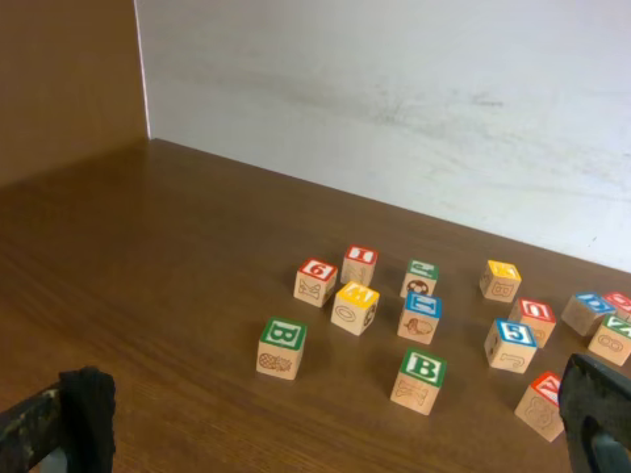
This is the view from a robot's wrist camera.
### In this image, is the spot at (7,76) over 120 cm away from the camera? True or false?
false

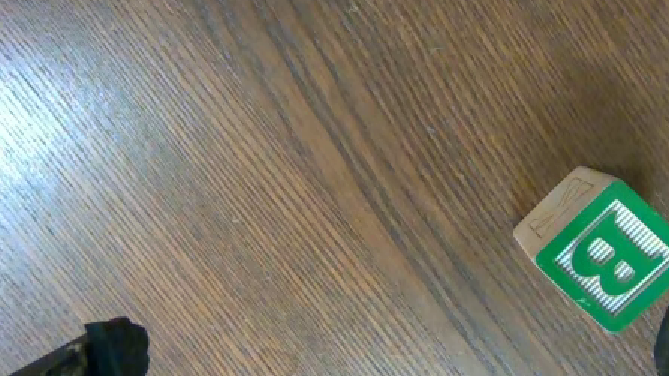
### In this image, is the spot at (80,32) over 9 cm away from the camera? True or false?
true

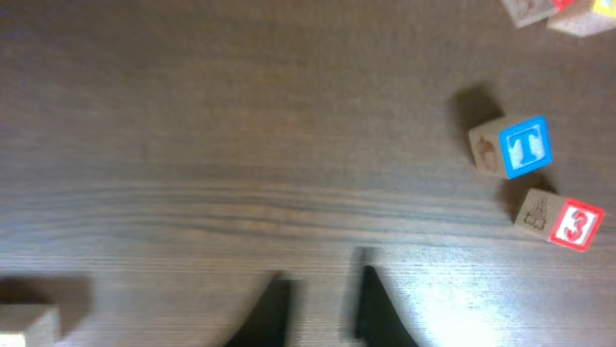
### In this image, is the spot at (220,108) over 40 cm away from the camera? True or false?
false

